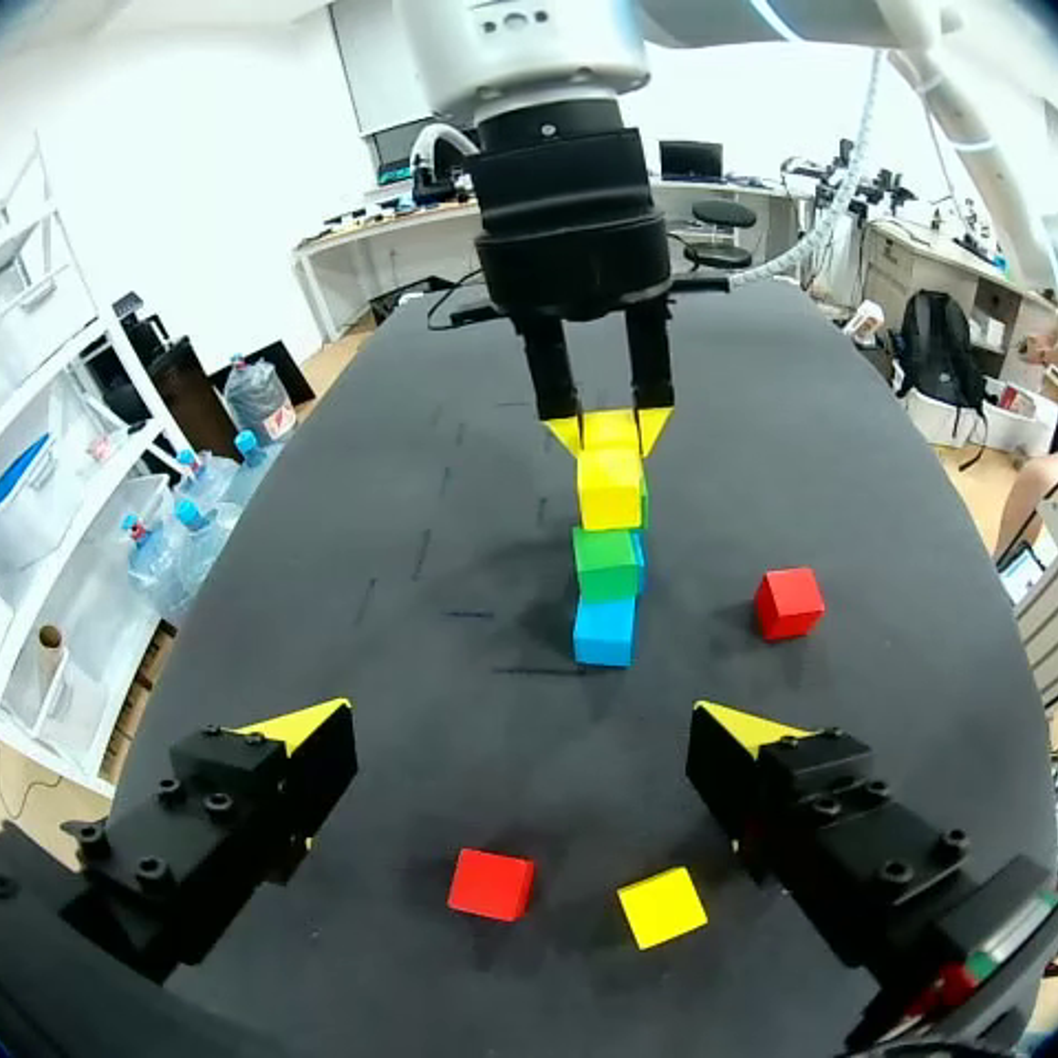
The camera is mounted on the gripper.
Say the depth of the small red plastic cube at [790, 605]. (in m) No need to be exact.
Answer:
0.22m
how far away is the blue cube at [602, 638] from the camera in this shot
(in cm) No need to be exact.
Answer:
23cm
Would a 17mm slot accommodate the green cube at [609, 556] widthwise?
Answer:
no
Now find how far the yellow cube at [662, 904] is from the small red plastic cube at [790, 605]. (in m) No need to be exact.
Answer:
0.17m
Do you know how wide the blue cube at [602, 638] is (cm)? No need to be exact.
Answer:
3cm
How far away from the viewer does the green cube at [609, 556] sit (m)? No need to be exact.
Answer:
0.23m
